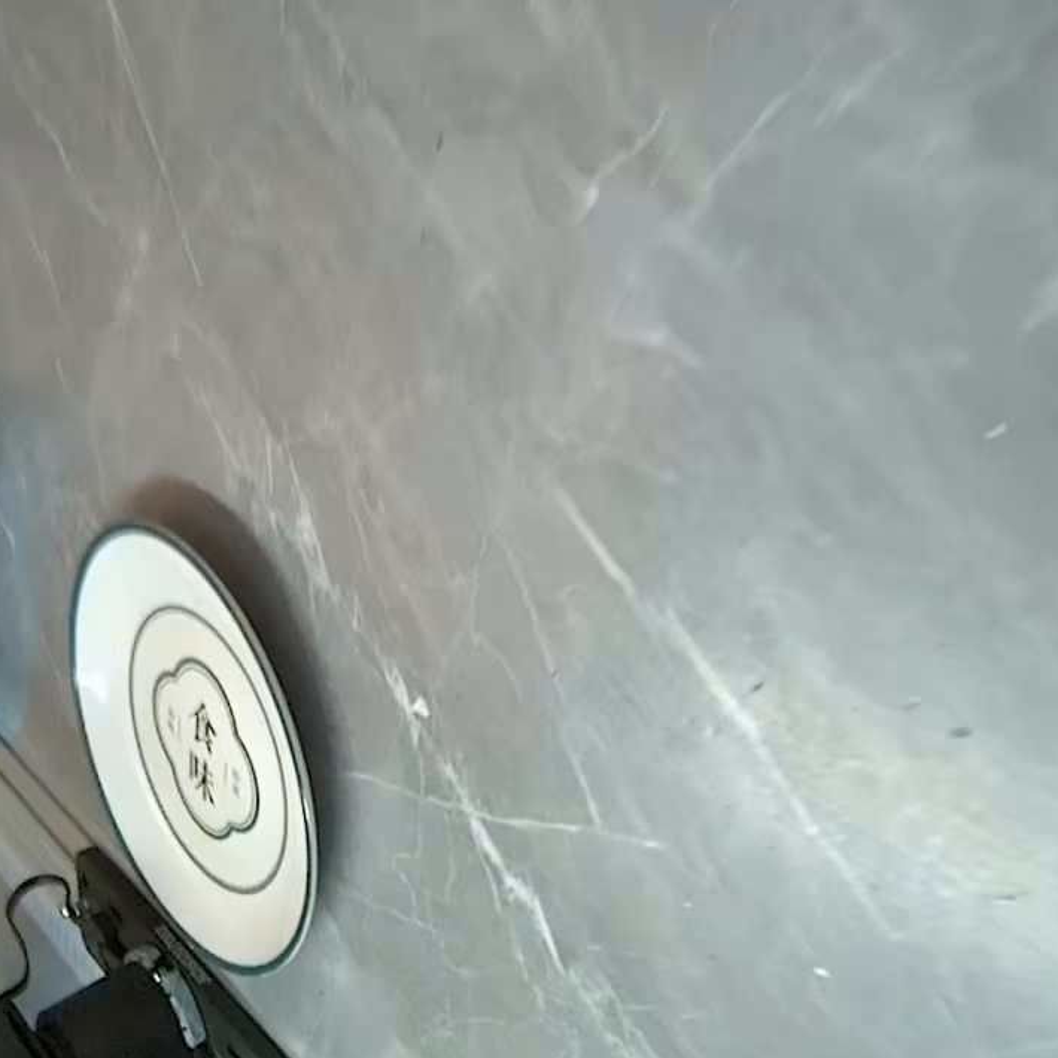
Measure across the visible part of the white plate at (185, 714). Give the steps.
Real span ≈ 17.9 cm
Edge pixels: (118, 526), (266, 969)
Span in the image = √((266 - 118)² + (969 - 526)²) = 467 px
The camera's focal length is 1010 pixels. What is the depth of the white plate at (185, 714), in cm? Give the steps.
Depth = focal length × real span / span in the image = 1010 × 17.9 / 467 = 38.7 cm
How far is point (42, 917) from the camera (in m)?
0.645
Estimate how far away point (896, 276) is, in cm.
18.7
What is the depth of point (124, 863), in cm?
53.3
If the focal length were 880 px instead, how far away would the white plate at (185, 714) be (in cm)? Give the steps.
Depth = focal length × real span / span in the image = 880 × 17.9 / 467 = 33.7 cm
